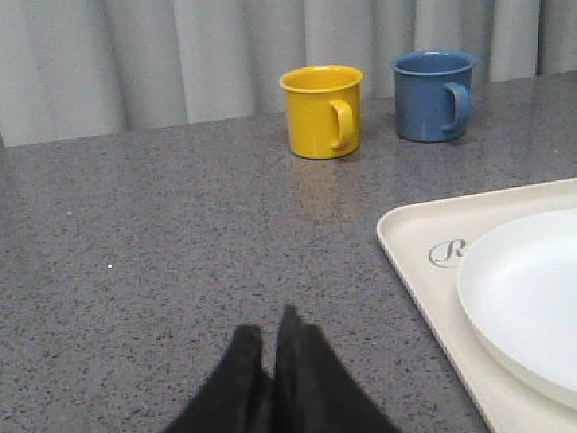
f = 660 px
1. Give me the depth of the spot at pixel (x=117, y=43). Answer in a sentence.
I'd estimate 693 mm.
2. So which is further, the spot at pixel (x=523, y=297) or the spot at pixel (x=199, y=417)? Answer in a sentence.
The spot at pixel (x=523, y=297), it's more distant.
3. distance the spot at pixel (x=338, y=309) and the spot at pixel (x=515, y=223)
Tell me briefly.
Roughly 133 mm.
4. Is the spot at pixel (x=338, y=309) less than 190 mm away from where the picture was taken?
No.
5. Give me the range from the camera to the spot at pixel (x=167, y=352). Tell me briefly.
Roughly 376 mm.
